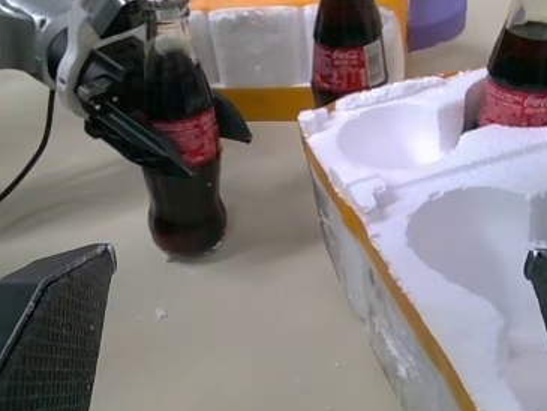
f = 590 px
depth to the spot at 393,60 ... 48.0cm
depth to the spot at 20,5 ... 39.5cm
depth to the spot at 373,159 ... 35.9cm
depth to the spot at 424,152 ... 36.8cm
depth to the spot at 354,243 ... 29.7cm
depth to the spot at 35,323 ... 6.8cm
